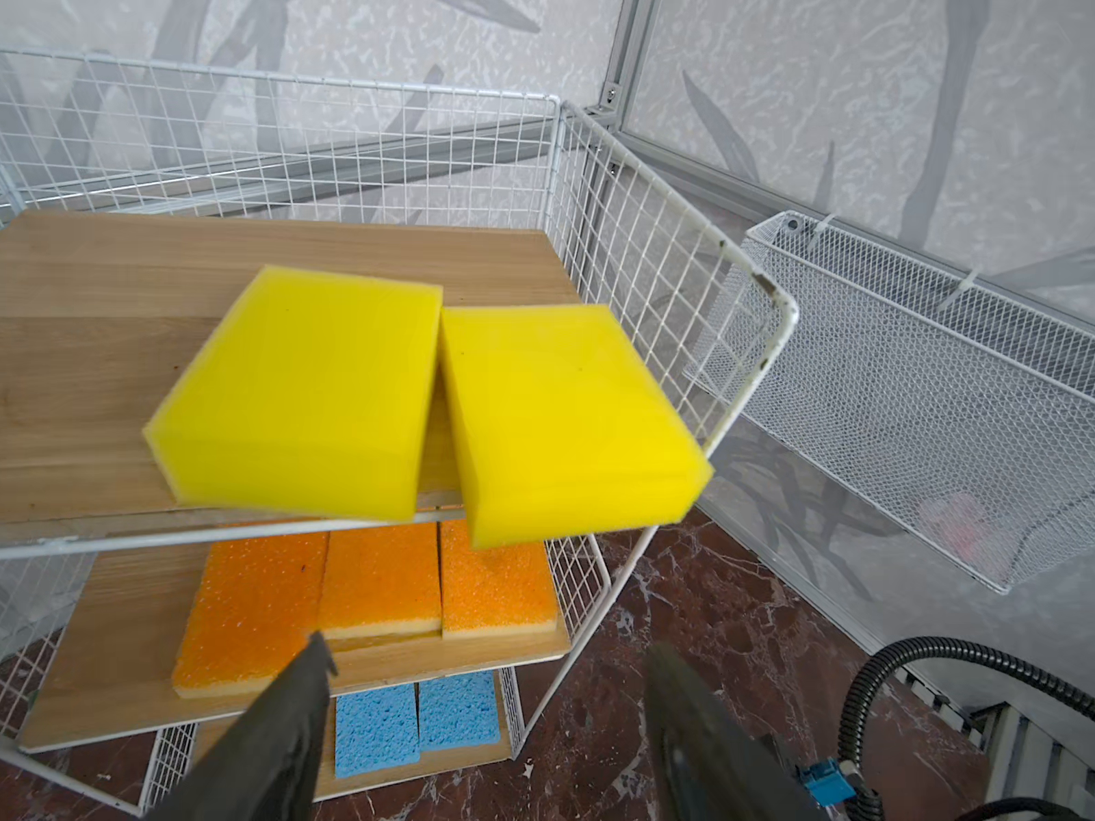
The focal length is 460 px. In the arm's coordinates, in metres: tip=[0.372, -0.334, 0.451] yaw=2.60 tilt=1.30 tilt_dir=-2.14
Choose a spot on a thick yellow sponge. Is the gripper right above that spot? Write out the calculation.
Thick yellow sponge: at (290, 417)
Where the gripper would land: (472, 715)
Gap right in the image ≈ -0.053 m
Gap up in the image ≈ 0.057 m
Image right, in the arm's axes = (cos(yaw), sin(yaw)) = (cos(2.60), sin(2.60)) = (-0.857, 0.516)
Image up, in the arm's axes = (-sin(yaw), cos(yaw)) = (-0.516, -0.857)
Move = gap right × image right + gap up × image up = -0.053 × (-0.857, 0.516) + 0.057 × (-0.516, -0.857) = (0.016, -0.076) m
New position = tip + move = (0.372, -0.334) + (0.016, -0.076) = (0.388, -0.410) m
Length of the move = √(0.016² + (-0.076)²) = 0.078 m
Lined up (within 0.02 m)? 0.078 ≥ 0.02, so no
